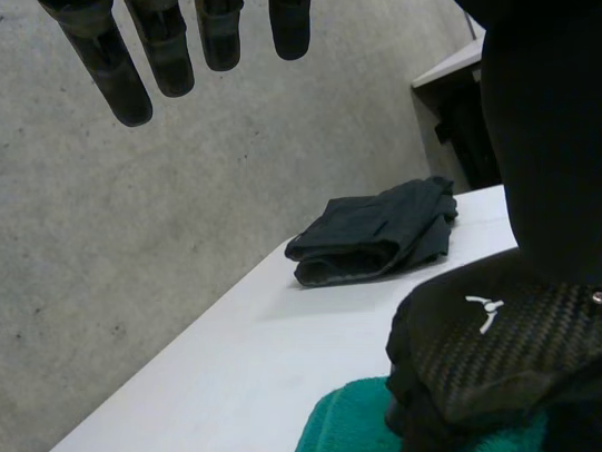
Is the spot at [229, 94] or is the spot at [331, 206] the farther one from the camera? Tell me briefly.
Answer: The spot at [229, 94] is farther.
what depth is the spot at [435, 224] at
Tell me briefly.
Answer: It's about 23.1in away.
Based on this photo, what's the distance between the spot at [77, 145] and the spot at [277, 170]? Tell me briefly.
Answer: Straight line: 17.9in.
